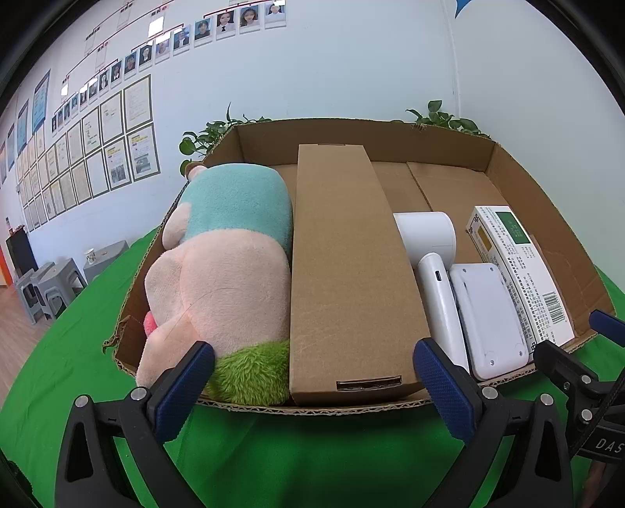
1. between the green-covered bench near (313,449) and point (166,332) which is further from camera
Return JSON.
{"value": "green-covered bench near (313,449)"}
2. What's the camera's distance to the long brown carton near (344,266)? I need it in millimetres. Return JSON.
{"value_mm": 150}
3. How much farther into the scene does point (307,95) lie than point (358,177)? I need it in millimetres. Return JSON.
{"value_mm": 703}
